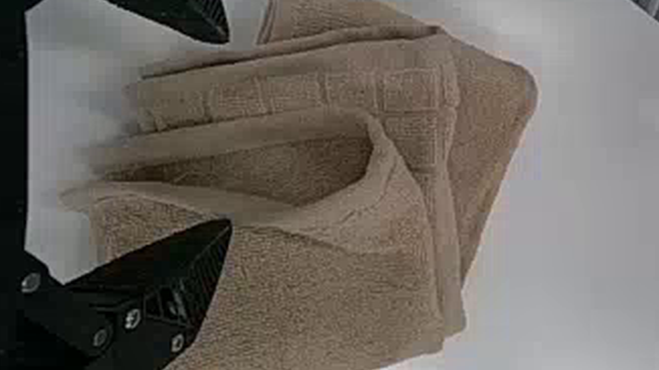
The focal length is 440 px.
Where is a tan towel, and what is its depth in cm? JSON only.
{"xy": [352, 292], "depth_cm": 25.0}
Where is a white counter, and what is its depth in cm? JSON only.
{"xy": [627, 193], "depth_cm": 39.9}
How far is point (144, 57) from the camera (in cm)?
21.4
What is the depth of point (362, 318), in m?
0.253
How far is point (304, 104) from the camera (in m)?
0.229
